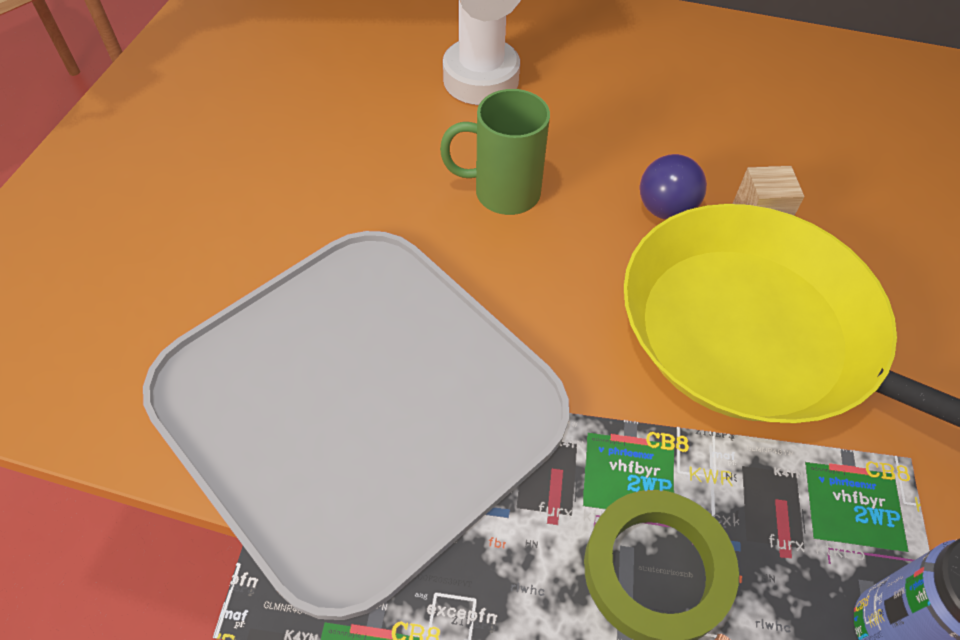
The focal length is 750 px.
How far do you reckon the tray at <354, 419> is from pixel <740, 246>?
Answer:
~419 millimetres
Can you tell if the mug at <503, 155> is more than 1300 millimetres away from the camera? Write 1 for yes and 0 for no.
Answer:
0
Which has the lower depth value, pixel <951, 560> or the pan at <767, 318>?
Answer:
pixel <951, 560>
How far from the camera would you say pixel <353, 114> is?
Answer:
~878 millimetres
